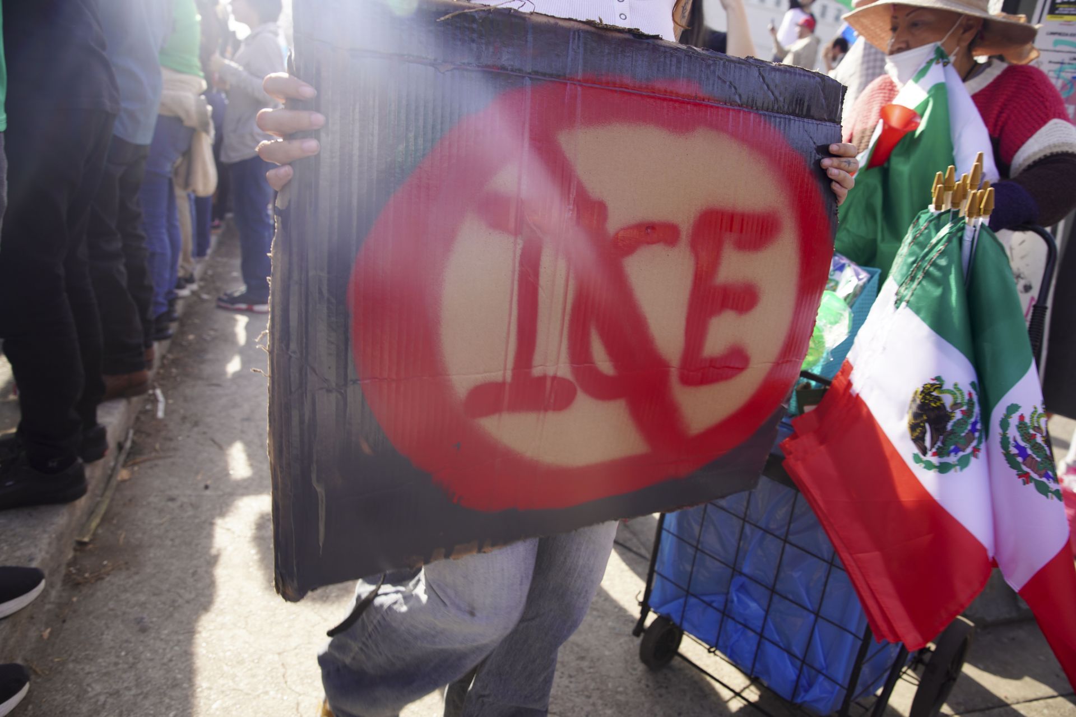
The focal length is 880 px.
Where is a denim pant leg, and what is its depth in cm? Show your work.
Location: (162, 207)
Edges: (158, 314), (167, 116)
Span in pixels = sqrt((167 - 158)**2 + (314 - 116)**2) = 198 px
Physical span ~ 84.7 cm
Distance from the camera = focal length * physical span / span in pixels = 880 * 84.7 / 198 = 376.4 cm
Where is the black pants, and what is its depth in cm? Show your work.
Location: (121, 258)
Edges: (119, 138), (123, 373)
Span in pixels = sqrt((123 - 119)**2 + (373 - 138)**2) = 235 px
Physical span ~ 82.3 cm
Distance from the camera = focal length * physical span / span in pixels = 880 * 82.3 / 235 = 308.2 cm
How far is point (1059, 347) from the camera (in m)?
3.359
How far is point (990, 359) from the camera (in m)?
1.911
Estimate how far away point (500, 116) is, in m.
1.449
